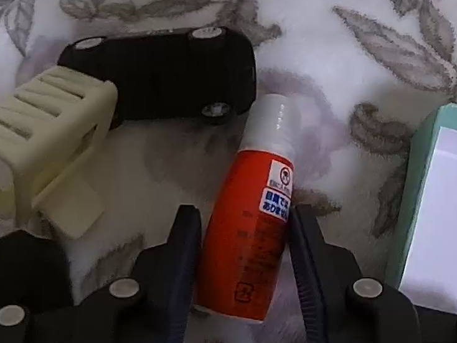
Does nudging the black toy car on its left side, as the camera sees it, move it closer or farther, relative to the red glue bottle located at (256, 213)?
closer
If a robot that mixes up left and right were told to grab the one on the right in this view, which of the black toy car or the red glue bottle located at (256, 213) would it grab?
the black toy car
